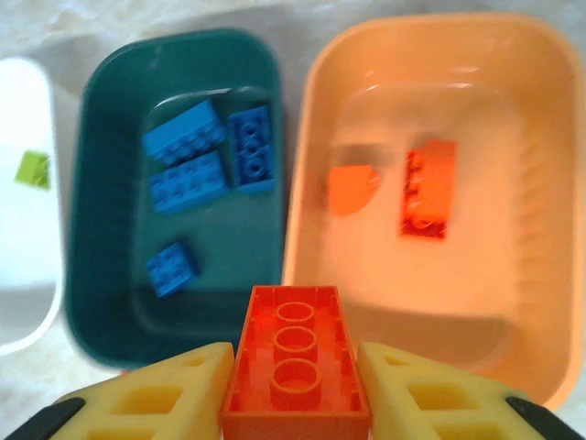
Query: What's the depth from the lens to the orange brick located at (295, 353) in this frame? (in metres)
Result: 0.085 metres
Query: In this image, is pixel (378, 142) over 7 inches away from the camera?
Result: yep
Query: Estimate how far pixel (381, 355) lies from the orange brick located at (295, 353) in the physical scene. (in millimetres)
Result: 20 millimetres
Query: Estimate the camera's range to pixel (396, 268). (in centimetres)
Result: 27.1 centimetres
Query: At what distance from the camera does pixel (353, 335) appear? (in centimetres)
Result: 27.0 centimetres
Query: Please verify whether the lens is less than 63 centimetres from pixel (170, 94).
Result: yep
